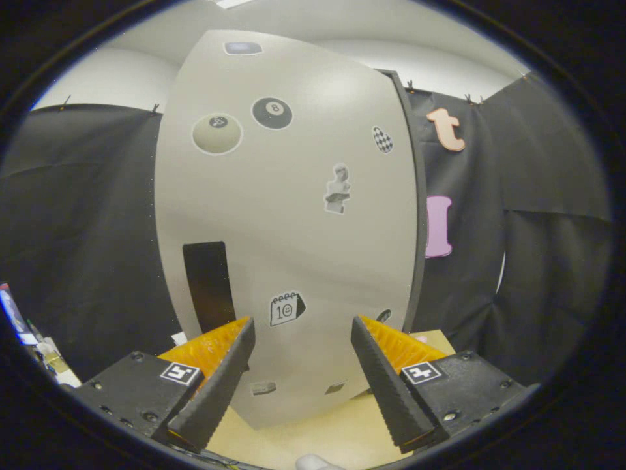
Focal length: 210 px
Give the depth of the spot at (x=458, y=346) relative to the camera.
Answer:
88.9 centimeters.
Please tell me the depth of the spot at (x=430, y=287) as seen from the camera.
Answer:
86.1 centimeters.
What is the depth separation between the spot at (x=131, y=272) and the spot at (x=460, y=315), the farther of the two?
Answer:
14.9 centimeters.
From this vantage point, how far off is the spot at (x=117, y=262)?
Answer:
64.9 centimeters.
